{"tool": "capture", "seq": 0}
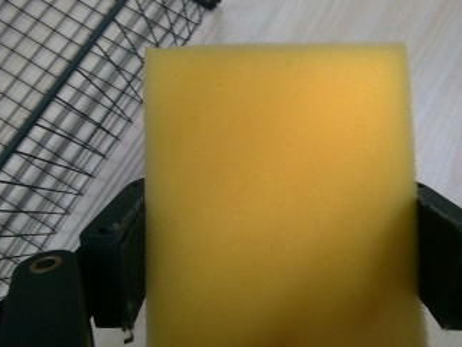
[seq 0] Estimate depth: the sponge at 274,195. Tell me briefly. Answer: It's about 2.9 inches away.
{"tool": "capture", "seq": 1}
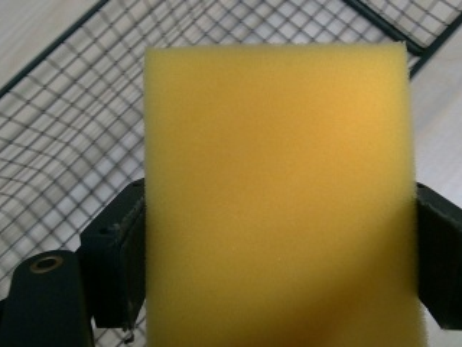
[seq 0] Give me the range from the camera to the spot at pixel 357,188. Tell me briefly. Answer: 2.9 inches, roughly.
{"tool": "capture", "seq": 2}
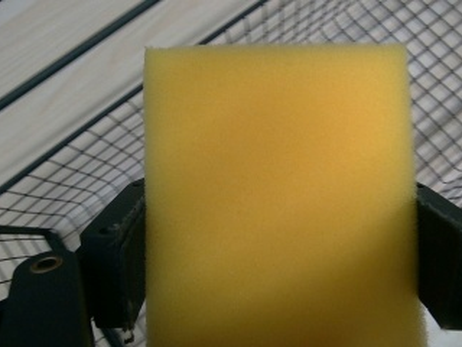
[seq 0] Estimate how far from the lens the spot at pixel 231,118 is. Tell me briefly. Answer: About 3.0 inches.
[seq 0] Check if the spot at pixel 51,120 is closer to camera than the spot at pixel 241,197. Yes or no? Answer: No.
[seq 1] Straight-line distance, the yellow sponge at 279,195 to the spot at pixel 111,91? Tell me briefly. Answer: approx 8.2 inches
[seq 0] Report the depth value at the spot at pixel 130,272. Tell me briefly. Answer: The depth is 2.8 inches.
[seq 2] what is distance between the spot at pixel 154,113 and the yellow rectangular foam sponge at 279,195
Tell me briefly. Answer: Around 1.4 inches, point to point.
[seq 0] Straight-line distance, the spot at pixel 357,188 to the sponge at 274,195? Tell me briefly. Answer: It comes to 0.8 inches.
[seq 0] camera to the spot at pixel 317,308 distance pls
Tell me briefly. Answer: Its depth is about 2.9 inches.
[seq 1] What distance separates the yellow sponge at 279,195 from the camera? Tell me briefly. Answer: Its depth is about 2.9 inches.
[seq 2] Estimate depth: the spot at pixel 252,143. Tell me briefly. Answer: The depth is 3.0 inches.
